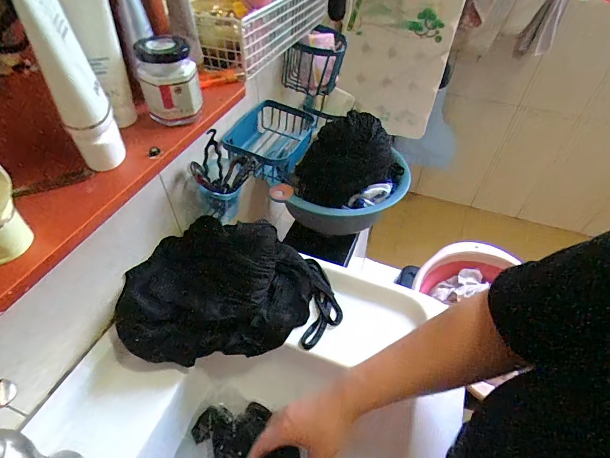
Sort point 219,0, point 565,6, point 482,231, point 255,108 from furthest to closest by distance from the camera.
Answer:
point 482,231 > point 565,6 > point 255,108 > point 219,0

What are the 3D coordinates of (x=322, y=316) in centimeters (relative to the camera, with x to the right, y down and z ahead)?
(2.6, 13.1, 52.0)

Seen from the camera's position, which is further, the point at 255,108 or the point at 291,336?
the point at 255,108

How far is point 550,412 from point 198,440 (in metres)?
0.438

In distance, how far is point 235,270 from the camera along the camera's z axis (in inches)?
20.49

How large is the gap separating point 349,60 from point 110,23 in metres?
0.858

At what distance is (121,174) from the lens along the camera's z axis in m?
0.312

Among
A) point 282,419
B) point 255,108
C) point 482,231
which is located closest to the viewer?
point 282,419

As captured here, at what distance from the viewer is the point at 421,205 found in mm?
1820

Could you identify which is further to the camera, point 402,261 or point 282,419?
point 402,261

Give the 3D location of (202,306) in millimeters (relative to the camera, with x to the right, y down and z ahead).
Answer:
(-145, 109, 491)

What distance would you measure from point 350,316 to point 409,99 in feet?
2.902

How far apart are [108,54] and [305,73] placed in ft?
1.729

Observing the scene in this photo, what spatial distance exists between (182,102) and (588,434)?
511 millimetres

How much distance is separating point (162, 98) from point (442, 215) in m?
1.794

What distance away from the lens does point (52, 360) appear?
0.428 metres

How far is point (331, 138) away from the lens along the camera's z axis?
0.757 m

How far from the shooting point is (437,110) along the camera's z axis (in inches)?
48.68

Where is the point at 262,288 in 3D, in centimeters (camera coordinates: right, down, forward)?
(-6.3, 8.9, 51.9)

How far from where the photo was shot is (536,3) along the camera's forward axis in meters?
1.010

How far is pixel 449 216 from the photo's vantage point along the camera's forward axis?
6.202ft

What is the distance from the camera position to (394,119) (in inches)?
44.13

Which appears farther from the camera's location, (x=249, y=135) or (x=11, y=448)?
(x=249, y=135)
